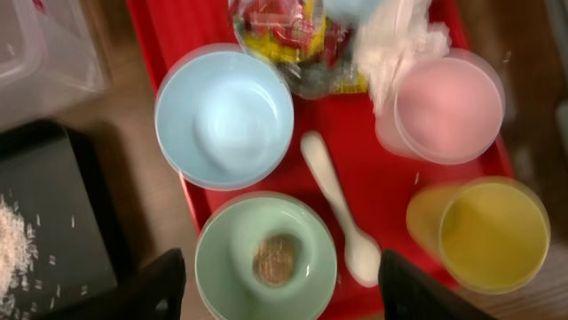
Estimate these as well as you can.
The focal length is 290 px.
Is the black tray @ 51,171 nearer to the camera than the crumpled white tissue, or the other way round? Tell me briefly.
The crumpled white tissue, it seems.
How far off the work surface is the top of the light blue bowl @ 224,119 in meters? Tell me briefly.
Its top is 0.048 meters up.
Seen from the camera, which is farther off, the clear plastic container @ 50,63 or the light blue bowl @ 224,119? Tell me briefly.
The light blue bowl sits farther back.
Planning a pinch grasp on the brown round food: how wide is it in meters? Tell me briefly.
I'd say 0.038 meters.
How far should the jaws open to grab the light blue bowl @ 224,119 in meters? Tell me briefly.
Roughly 0.116 meters.
